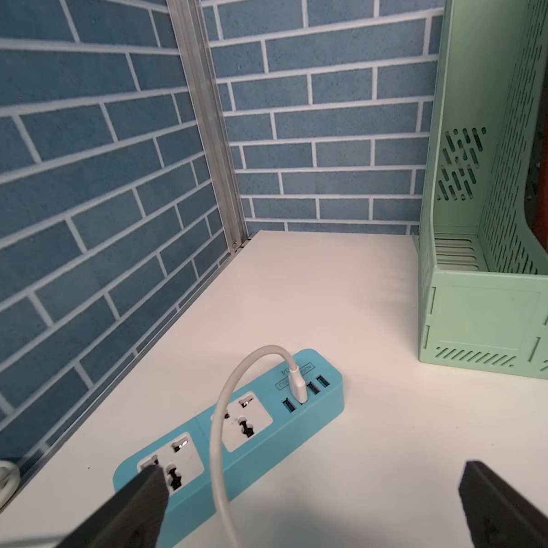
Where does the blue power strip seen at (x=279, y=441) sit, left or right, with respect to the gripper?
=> Left.
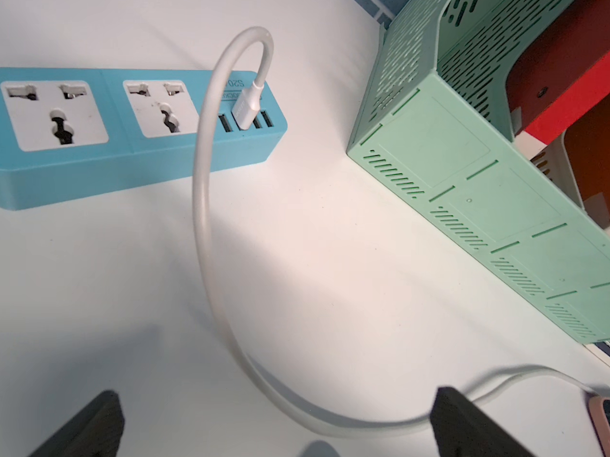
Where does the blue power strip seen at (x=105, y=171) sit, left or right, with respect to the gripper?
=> Left.
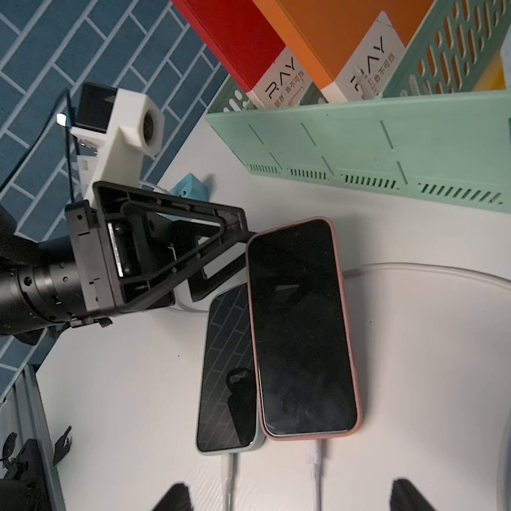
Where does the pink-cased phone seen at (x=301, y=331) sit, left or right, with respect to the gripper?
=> Right.
